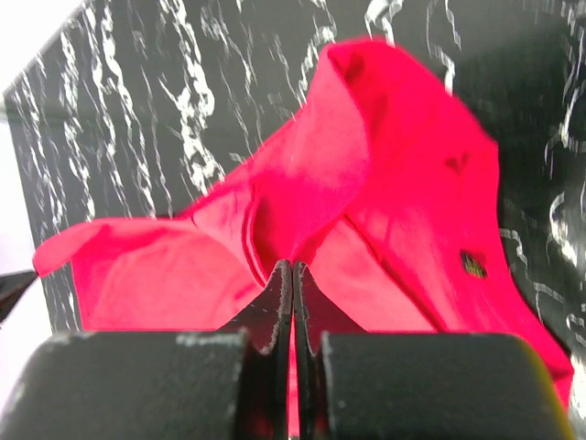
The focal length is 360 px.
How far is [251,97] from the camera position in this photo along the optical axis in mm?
331

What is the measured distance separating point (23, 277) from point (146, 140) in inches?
11.42

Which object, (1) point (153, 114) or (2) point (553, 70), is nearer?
(2) point (553, 70)

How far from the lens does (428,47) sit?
9.42 inches

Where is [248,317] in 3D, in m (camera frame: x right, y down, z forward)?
(-0.012, 0.023, 0.089)

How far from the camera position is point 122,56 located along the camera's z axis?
0.44 m

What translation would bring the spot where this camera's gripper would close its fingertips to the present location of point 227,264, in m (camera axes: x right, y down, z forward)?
(-0.070, 0.022, 0.221)

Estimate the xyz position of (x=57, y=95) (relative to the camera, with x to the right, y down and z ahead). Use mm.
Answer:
(-370, -198, 548)

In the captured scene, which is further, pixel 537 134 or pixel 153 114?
pixel 153 114

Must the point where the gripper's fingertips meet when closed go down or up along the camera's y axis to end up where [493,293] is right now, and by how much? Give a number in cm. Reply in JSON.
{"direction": "down", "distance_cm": 2.6}

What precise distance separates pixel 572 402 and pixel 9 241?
0.85 metres

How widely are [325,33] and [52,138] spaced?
51.0cm

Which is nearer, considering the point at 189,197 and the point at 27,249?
the point at 189,197

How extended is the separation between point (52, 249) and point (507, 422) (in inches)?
23.62

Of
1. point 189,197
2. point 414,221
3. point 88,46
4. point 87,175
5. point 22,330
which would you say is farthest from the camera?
point 22,330

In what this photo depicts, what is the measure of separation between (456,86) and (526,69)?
3.9 cm

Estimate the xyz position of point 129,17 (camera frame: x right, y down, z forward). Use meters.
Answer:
(-0.198, -0.244, 0.421)

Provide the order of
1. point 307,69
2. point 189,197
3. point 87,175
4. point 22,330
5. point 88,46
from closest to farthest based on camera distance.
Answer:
point 307,69 < point 189,197 < point 88,46 < point 87,175 < point 22,330

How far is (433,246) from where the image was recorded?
9.72 inches

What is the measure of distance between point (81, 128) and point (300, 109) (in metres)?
0.39

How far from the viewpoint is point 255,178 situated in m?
0.33

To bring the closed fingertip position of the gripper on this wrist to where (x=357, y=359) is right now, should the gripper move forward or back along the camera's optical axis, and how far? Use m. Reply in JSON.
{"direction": "back", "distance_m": 0.117}

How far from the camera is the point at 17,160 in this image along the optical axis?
667 mm

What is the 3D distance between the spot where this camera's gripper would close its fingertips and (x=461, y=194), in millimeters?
146

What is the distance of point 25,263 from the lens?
686mm

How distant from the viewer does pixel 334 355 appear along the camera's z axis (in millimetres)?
34

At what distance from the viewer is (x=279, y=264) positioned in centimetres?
14.5
